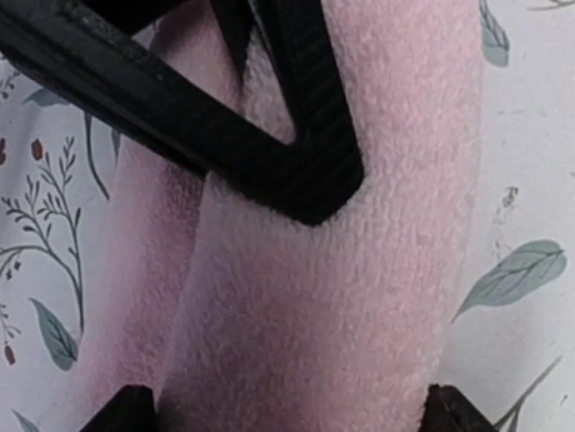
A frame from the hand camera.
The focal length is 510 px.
Q1. Let me know the depth of pixel column 534, row 31. (Unit: metres) Use a full sentence.
A1. The distance between the lens and pixel column 534, row 31 is 0.119m.

Q2. Estimate the camera's range to pixel column 48, row 272. (Unit: metres) Use a full sentence.
A2. Measured from the camera, pixel column 48, row 272 is 0.173m away.

Q3. What's the range from the camera to pixel column 445, row 104? (Unit: metres) Use a full sentence.
A3. The picture puts pixel column 445, row 104 at a depth of 0.101m.

Q4. What's the camera's distance to pixel column 454, row 167? (Unit: metres) Use a full sentence.
A4. The distance from the camera to pixel column 454, row 167 is 0.101m.

Q5. In this picture, how far from the camera is pixel column 520, row 106? (Unit: metres) Use a full sentence.
A5. In camera coordinates, pixel column 520, row 106 has a depth of 0.119m.

Q6. How much distance separates the camera from pixel column 76, row 233? (Unit: metres) Use a full sentence.
A6. The camera is separated from pixel column 76, row 233 by 0.169m.

